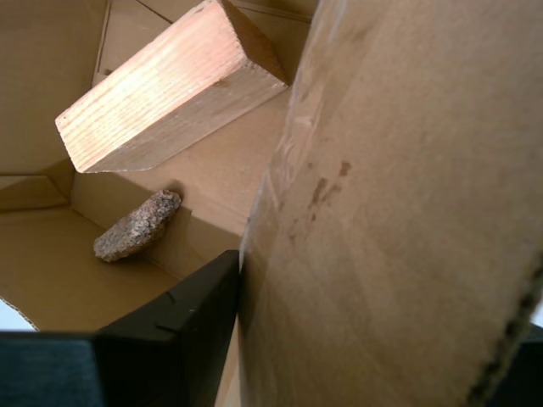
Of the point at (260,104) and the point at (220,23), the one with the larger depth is the point at (260,104).
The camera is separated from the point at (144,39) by 26 cm.
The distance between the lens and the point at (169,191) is 26 cm.
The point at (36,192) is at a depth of 27 cm.
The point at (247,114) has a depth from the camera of 24 cm.
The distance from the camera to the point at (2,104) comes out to 23 cm.
